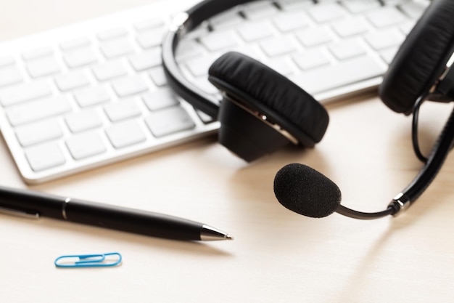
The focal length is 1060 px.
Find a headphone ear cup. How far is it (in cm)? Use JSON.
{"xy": [266, 101], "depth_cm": 48.0}
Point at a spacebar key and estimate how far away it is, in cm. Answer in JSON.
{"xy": [339, 74], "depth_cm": 55.2}
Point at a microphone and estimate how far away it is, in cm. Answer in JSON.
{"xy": [315, 195], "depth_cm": 43.6}
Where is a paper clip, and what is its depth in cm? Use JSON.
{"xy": [88, 260], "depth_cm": 46.3}
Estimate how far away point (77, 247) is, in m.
0.470
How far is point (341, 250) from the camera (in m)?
0.472
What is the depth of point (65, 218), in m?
0.480
